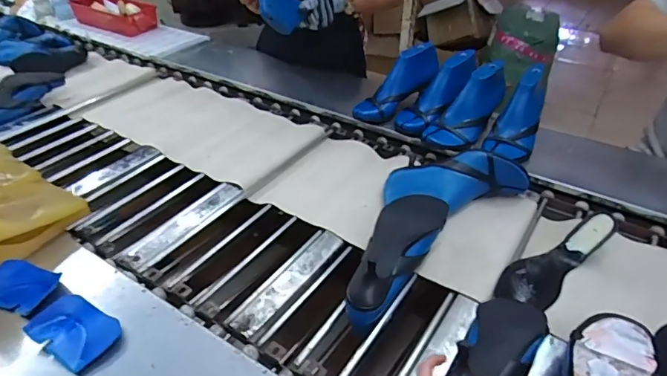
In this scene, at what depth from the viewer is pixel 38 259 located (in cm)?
75.7

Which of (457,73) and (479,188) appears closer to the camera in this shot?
(479,188)

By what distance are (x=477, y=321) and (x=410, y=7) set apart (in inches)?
33.28

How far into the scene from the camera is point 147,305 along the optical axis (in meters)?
0.681

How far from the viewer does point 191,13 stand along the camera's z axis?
1.848 meters

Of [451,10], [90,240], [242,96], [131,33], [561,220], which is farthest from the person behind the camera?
[451,10]

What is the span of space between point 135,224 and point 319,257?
37.6 cm

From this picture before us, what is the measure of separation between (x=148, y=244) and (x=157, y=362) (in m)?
0.281

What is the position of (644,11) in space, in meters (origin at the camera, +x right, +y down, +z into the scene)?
(0.653, -0.371, 0.944)

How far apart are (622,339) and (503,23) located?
2.057m

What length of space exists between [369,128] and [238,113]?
365mm

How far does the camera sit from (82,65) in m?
1.440

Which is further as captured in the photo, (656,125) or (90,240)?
(656,125)

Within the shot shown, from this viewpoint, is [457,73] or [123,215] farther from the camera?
[457,73]

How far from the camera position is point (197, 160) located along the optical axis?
1.053 metres

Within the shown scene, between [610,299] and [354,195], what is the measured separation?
0.488 meters

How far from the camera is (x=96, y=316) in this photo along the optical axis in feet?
2.104

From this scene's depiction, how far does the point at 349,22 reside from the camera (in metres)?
1.343

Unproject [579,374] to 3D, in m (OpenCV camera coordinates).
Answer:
(0.306, 0.232, 0.559)

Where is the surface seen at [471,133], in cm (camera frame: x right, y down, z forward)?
(31.1, -12.3, 101.5)

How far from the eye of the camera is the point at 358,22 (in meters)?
1.340

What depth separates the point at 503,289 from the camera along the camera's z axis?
745 mm

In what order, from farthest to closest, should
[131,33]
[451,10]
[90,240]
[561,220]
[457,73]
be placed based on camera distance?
[451,10], [131,33], [457,73], [561,220], [90,240]
